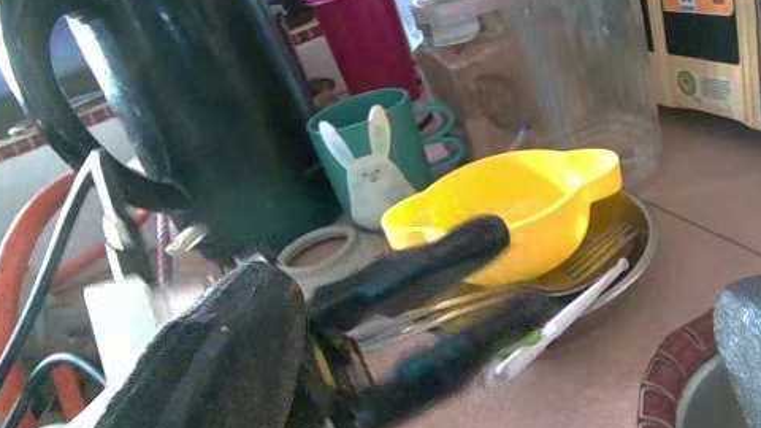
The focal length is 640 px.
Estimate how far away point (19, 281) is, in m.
0.418
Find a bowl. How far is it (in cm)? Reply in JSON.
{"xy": [543, 191], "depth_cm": 41.6}
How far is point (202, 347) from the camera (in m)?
0.072
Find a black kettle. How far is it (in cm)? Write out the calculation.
Position in the image: (186, 56)
Endpoints: (55, 150), (276, 36)
Size in the image = sqrt((276 - 55)^2 + (150 - 36)^2) = 249 px
Physical size ≈ 18.1 cm
Distance = focal length * physical size / size in the image = 640 * 18.1 / 249 = 46.5 cm
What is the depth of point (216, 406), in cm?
6.8
